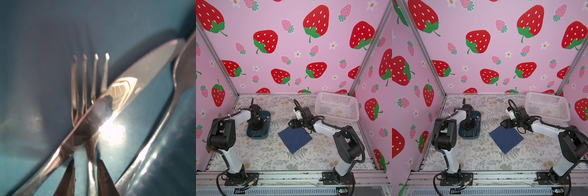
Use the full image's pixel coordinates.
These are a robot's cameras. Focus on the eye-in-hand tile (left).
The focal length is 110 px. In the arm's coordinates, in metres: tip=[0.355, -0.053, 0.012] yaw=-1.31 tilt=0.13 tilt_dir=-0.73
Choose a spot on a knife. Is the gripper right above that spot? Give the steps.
Knife: pixel (146, 68)
Going straight down, the gripper lands at: (86, 166)
Gap right in the picture ~ 0.037 m
Gap up in the picture ~ 0.075 m
Picture right, in the arm's axes = (cos(yaw), sin(yaw)) = (cos(-1.31), sin(-1.31)) = (0.258, -0.966)
Picture up, in the arm's axes = (-sin(yaw), cos(yaw)) = (0.966, 0.258)
Move = gap right * picture right + gap up * picture up = 0.037 * (0.258, -0.966) + 0.075 * (0.966, 0.258) = (0.082, -0.016) m
Goal = tip + move = (0.355, -0.053) + (0.082, -0.016) = (0.437, -0.069) m
Distance to move = sqrt(0.082**2 + (-0.016)**2) = 0.084 m
Lined up (within 0.02 m)? 0.084 >= 0.02, so no
